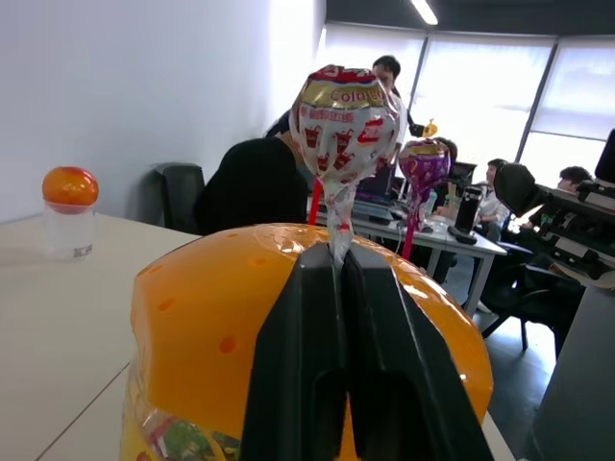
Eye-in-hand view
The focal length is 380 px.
What is the distance between the camera and point 199,382?
[A] 0.204 m [B] 0.396 m [C] 0.768 m [D] 0.105 m
Answer: [D]
Measure point 282,241 to point 397,127, straight line.
[A] 0.062 m [B] 0.039 m
Answer: [A]
Need depth of point 336,266 from the camera.
[A] 0.088 m [B] 0.055 m
Answer: [A]
